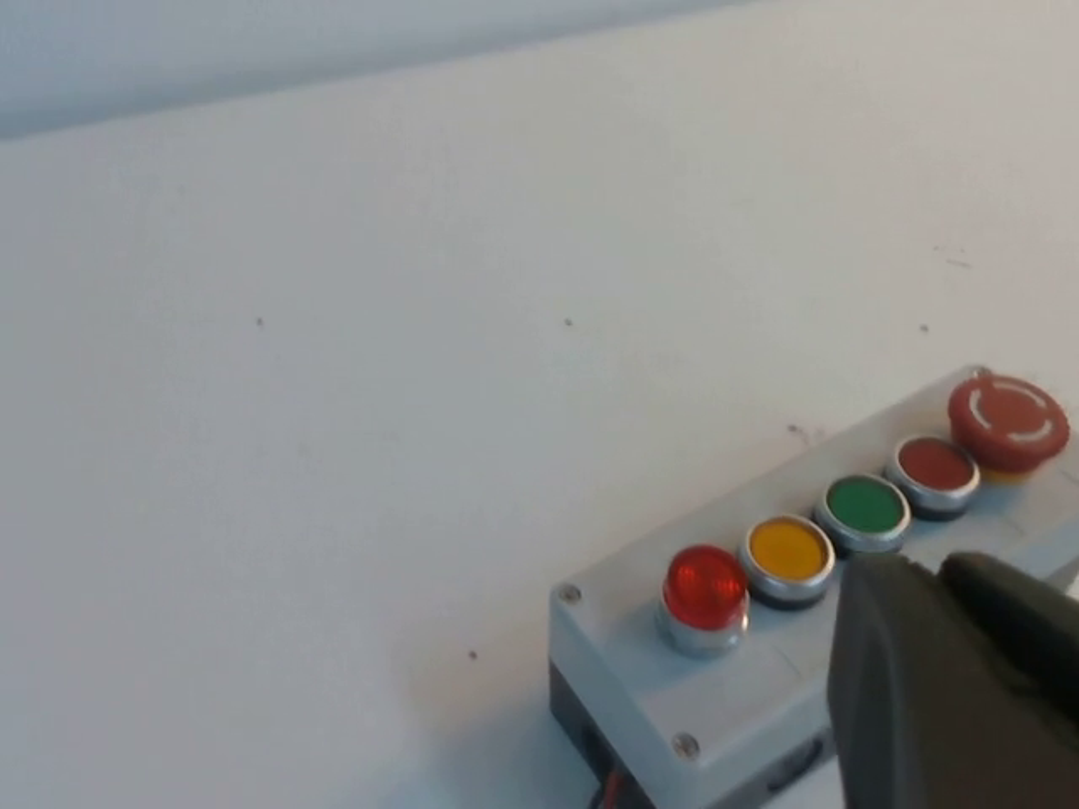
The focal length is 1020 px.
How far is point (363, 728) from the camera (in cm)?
36.8
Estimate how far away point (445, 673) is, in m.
0.382
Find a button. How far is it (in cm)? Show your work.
Location: (1009, 422)
Edge pixels: (966, 381), (1045, 459)
Apparent size = √((1045 - 966)² + (459 - 381)²) = 111 px
Real size ≈ 3.8 cm
Depth = focal length · real size / apparent size = 1020 · 3.8 / 111 = 34.9 cm
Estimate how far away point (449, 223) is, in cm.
57.5
